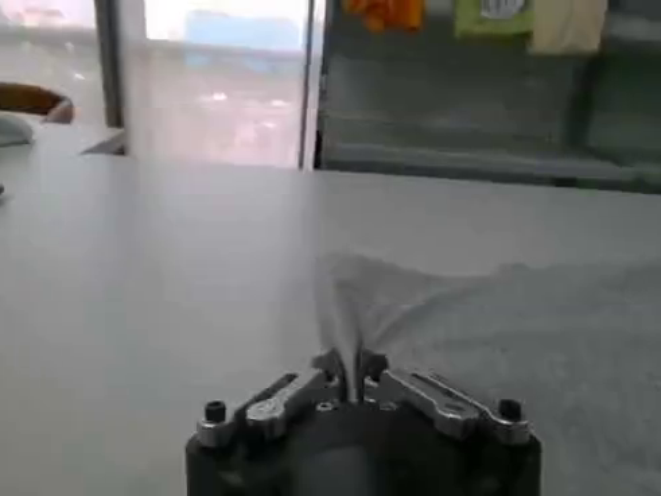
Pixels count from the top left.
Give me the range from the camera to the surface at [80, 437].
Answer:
Approx. 17.2 centimetres
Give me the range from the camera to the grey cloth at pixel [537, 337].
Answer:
Approx. 26.8 centimetres
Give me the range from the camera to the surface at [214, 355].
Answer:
Approx. 22.8 centimetres
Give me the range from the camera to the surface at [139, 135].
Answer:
Approx. 168.4 centimetres
